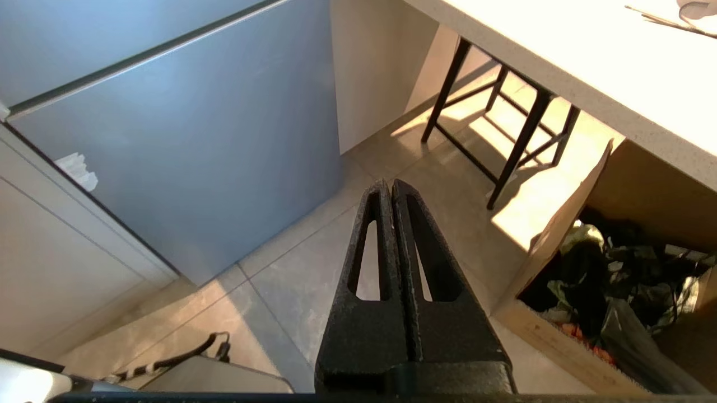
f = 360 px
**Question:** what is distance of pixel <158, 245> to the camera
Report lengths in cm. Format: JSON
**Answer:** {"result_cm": 92.1}

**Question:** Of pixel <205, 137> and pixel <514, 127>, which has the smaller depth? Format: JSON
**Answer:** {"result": "pixel <205, 137>"}

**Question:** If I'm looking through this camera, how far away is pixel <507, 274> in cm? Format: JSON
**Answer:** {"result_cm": 118.6}

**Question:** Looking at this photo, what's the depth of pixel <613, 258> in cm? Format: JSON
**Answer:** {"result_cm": 105.4}

